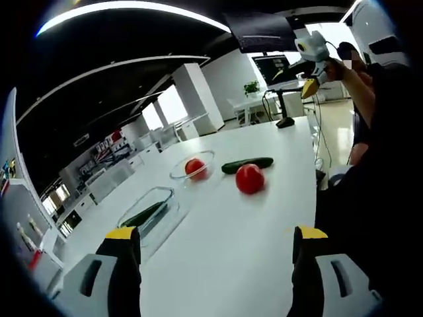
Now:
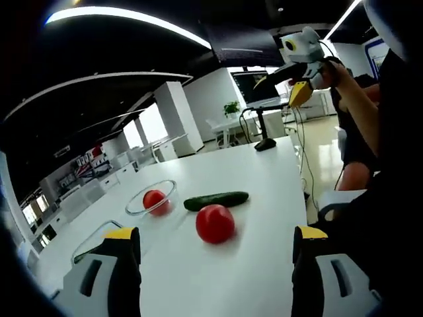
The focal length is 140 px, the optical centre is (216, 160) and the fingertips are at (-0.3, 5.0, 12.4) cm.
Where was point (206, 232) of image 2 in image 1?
[244, 184]
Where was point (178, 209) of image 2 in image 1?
[215, 173]
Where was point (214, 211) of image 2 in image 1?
[250, 168]
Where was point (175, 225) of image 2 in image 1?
[214, 185]
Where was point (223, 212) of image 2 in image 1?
[257, 170]
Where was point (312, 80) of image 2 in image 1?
[319, 77]
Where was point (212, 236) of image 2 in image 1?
[249, 187]
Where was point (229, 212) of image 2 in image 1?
[260, 171]
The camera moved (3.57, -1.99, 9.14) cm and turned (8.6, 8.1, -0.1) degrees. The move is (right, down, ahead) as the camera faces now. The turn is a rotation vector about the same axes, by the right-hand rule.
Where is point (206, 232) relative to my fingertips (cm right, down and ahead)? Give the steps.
In image 1: (244, 184)
Lens distortion: too large to triangulate
Depth ≈ 20.0 cm
Right of the camera ≈ -1.5 cm
Down from the camera ≈ 11.2 cm
From the fingertips = (right, down, depth) − fingertips = (-1.5, 11.2, 20.0) − (-0.3, 5.0, 12.4) = (-1.2, 6.2, 7.6) cm
If I closed now, would that point be between the fingertips? no
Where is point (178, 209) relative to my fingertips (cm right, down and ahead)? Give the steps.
In image 1: (215, 173)
Lens distortion: too large to triangulate
Depth ≈ 35.8 cm
Right of the camera ≈ -10.5 cm
Down from the camera ≈ 13.2 cm
From the fingertips = (right, down, depth) − fingertips = (-10.5, 13.2, 35.8) − (-0.3, 5.0, 12.4) = (-10.2, 8.2, 23.4) cm
If I closed now, would that point be between the fingertips? no
